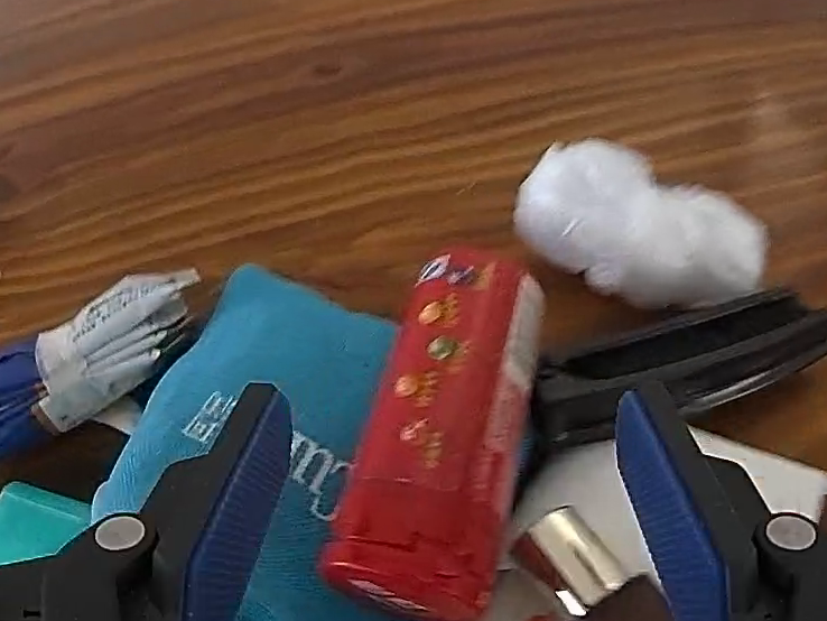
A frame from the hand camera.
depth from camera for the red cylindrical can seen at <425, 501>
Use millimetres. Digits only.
122
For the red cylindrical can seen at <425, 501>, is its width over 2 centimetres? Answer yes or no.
yes
